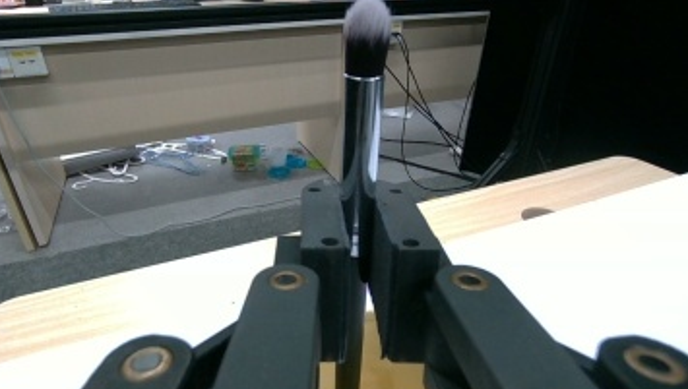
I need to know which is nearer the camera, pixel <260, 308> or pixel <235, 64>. pixel <260, 308>
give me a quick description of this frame A black two-finger gripper in an office-like room with light wood-edged white tabletops, a desk panel behind, and cables and clutter on the grey carpet.
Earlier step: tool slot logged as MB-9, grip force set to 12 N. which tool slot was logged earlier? The logged tool slot was MB-9.
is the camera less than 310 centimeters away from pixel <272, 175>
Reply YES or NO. YES
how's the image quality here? Slightly soft, with a dark right side.
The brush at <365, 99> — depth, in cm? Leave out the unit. 8.5
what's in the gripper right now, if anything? It's holding an upright makeup brush with a shiny metallic ferrule.
